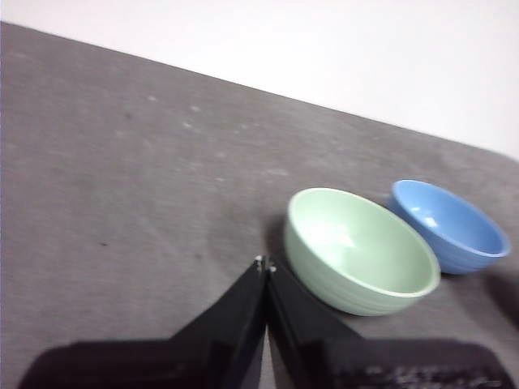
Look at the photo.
In 3D, how far are the fingertips from the blue bowl at x=451, y=224? Answer in centimeters. Roughly is fine.
42 centimetres.
